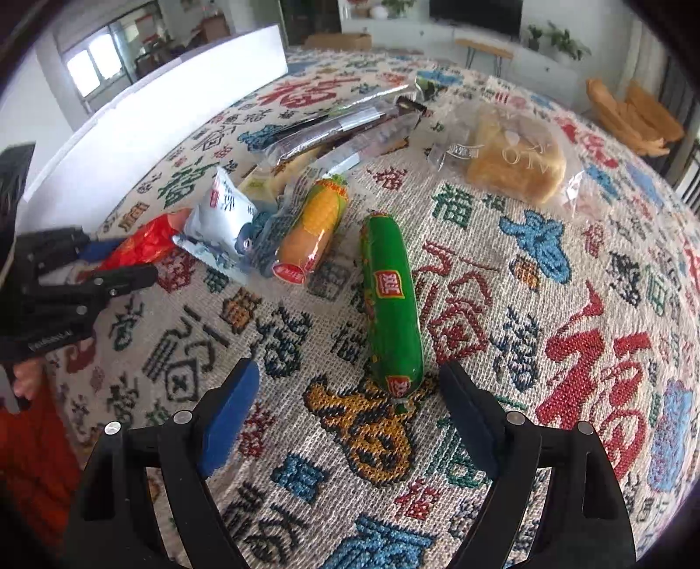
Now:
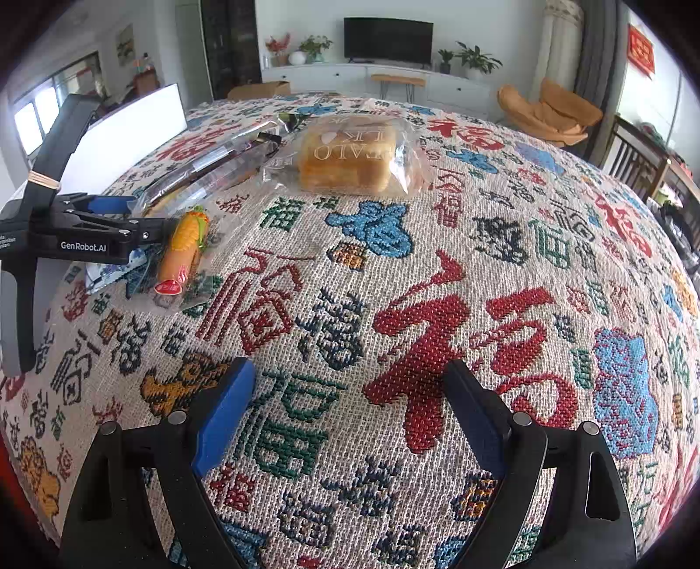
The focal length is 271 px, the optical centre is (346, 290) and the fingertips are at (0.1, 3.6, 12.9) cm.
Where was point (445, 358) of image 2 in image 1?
[585, 386]
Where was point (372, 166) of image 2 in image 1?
[547, 181]
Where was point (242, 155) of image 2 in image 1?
[392, 120]
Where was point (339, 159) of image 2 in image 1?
[526, 167]
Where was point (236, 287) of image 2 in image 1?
[422, 289]
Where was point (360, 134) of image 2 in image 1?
[543, 145]
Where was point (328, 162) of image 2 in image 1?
[511, 165]
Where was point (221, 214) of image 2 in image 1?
[378, 187]
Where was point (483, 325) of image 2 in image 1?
[610, 361]
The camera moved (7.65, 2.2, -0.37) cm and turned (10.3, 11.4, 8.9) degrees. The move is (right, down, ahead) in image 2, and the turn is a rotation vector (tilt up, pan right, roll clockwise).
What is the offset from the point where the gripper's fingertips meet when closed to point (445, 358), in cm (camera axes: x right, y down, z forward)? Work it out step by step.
Match in image 1: (585, 386)
Lens distortion: too large to triangulate
Depth by eye ~ 12.1 cm
Right of the camera ~ 4.8 cm
Down from the camera ~ 3.3 cm
Offset = (right, down, depth) - fingertips = (4.8, 3.3, 12.1) - (0.1, 3.6, 12.9) = (4.7, -0.3, -0.8) cm
Would the fingertips close on that exact spot? maybe
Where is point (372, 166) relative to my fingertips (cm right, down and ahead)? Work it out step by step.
Match in image 1: (547, 181)
Lens distortion: too large to triangulate
Depth by eye ~ 17.0 cm
Right of the camera ~ 1.8 cm
Down from the camera ~ -8.4 cm
Offset = (right, down, depth) - fingertips = (1.8, -8.4, 17.0) - (0.1, 3.6, 12.9) = (1.7, -12.0, 4.1) cm
Would the fingertips close on that exact spot? no
